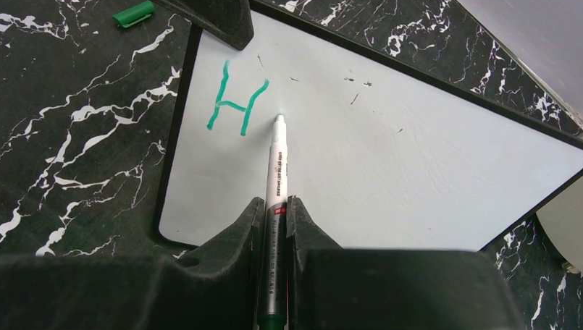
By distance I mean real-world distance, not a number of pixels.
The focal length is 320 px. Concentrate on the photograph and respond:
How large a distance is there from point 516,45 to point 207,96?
0.601 m

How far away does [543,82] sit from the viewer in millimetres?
566

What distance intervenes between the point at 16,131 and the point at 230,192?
7.86 inches

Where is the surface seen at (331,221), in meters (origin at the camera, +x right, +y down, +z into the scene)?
(0.033, 0.047, 0.262)

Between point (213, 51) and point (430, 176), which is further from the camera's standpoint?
point (430, 176)

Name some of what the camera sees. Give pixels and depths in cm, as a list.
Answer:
- whiteboard (419, 157): 22.2 cm
- marker (277, 164): 15.7 cm
- green cap (133, 14): 31.7 cm

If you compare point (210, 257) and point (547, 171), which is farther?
point (547, 171)

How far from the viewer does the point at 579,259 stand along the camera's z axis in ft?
1.415

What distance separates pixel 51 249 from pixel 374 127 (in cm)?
27.8

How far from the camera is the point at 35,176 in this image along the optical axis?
0.874ft

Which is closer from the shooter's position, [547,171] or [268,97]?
[268,97]

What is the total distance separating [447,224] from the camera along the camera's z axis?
270mm

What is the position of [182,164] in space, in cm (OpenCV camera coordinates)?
(-7.7, 0.0, 22.3)

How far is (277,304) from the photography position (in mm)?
105

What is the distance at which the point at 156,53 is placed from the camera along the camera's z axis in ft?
1.070

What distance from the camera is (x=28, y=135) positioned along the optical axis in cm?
27.1

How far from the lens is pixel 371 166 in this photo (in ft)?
0.739

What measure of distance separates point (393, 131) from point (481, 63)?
1.376ft
